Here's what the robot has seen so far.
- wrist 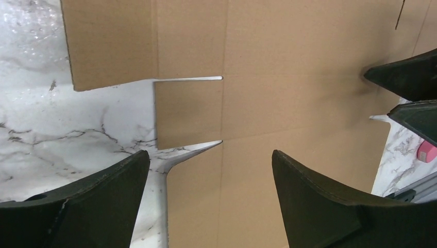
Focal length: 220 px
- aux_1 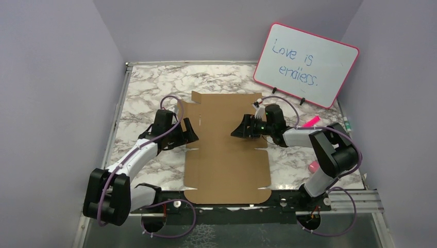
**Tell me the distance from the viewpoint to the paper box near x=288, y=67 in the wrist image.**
About 22.3 centimetres.

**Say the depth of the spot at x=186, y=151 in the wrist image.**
Close to 19.6 centimetres.

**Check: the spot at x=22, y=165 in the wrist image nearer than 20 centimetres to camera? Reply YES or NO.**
YES.

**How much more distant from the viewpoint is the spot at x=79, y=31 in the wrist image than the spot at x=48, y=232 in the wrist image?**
by 7.3 centimetres

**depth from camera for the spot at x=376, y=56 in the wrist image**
29.3 centimetres, roughly.

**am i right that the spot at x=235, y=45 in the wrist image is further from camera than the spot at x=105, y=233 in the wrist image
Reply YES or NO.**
YES.

